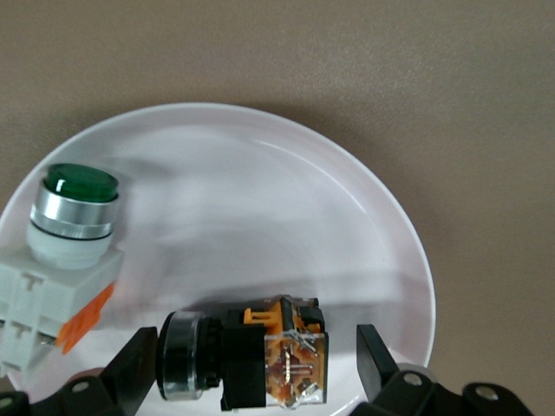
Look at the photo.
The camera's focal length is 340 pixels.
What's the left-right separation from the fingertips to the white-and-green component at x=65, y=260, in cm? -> left: 6.6cm
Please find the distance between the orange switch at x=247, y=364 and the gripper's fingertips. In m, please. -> about 0.033m
